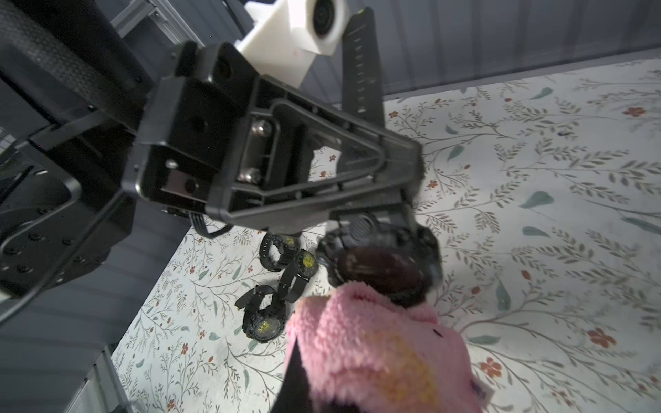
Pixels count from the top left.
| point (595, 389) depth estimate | 19.1 cm |
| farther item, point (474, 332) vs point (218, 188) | Point (474, 332) |
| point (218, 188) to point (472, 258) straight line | 29.8 cm |
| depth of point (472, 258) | 28.0 cm |
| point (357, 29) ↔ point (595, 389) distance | 32.0 cm |
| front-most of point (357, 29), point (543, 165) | Point (357, 29) |
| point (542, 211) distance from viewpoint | 26.8 cm |
